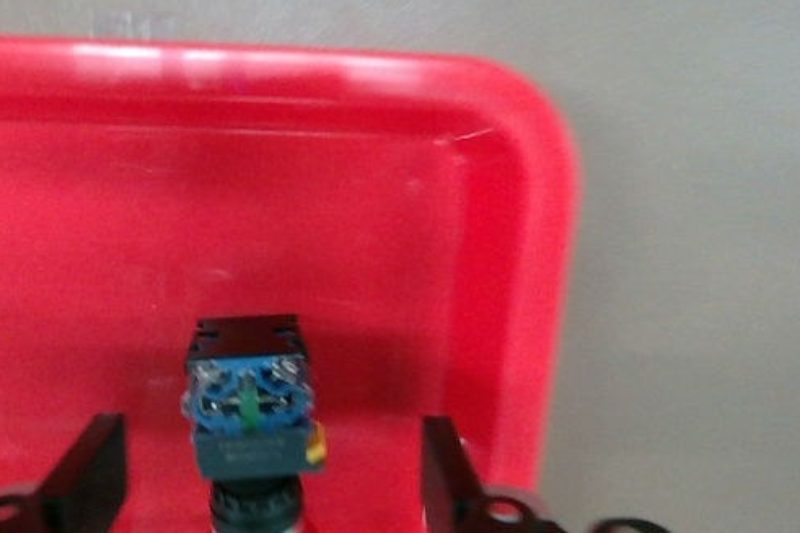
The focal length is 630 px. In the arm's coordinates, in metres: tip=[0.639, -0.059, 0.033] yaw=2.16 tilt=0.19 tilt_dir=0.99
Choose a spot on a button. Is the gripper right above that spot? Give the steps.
Button: pixel (251, 411)
Spot straight below the gripper: (272, 416)
Error right in the picture ≈ -0.006 m
Error up in the picture ≈ 0.002 m
Picture right, in the arm's axes = (cos(yaw), sin(yaw)) = (cos(2.16), sin(2.16)) = (-0.556, 0.831)
Picture up, in the arm's axes = (-sin(yaw), cos(yaw)) = (-0.831, -0.556)
Move = error right × picture right + error up × picture up = -0.006 × (-0.556, 0.831) + 0.002 × (-0.831, -0.556) = (0.002, -0.006) m
New position = tip + move = (0.639, -0.059) + (0.002, -0.006) = (0.641, -0.065) m
Length of the move = √(0.002² + (-0.006)²) = 0.006 m
Lined up (within 0.02 m)? 0.006 < 0.02, so yes
